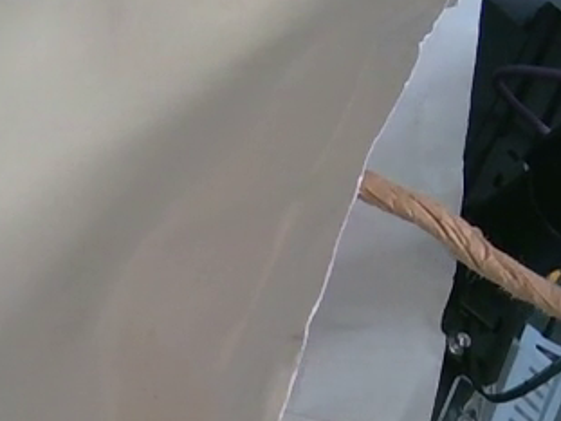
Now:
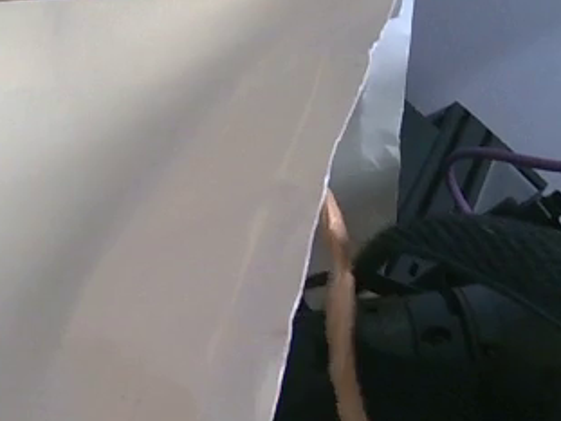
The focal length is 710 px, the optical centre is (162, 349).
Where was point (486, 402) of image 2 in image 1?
moved
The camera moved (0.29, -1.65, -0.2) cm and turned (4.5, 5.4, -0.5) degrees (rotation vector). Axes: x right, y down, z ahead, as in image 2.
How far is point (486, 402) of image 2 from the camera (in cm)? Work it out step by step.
Match in image 1: it moved, so can't triangulate
Estimated depth ≈ 14.4 cm
